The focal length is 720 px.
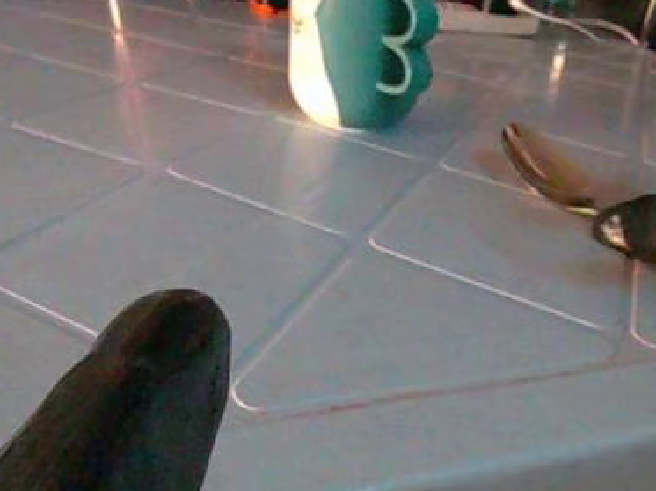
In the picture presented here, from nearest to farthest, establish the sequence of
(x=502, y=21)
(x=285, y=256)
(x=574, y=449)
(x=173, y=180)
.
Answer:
1. (x=574, y=449)
2. (x=285, y=256)
3. (x=173, y=180)
4. (x=502, y=21)

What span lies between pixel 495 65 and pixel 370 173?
0.308 m

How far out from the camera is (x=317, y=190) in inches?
12.79

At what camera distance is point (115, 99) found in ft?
1.410

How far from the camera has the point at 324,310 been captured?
232 millimetres

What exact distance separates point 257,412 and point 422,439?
43 millimetres

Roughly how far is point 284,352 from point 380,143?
20.6cm

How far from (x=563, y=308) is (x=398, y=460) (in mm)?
103

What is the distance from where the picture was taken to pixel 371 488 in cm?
16.4

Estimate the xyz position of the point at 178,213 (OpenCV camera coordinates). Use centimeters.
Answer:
(-5.8, -1.2, 29.1)

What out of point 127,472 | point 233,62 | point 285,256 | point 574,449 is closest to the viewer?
point 127,472

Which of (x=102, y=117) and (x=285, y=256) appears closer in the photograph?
(x=285, y=256)

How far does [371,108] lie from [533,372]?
21.9cm

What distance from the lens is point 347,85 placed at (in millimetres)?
384

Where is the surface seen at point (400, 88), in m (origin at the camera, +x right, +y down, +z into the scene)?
(0.038, -0.081, 0.373)

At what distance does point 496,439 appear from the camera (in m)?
0.179

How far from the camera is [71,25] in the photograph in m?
0.612

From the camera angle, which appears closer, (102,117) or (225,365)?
(225,365)

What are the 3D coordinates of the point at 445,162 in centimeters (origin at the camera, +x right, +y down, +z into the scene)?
(6.2, -4.3, 37.1)

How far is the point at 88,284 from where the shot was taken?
23.7cm

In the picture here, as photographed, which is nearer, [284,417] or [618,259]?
[284,417]

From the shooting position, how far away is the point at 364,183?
33.6cm

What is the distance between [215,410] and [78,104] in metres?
0.355
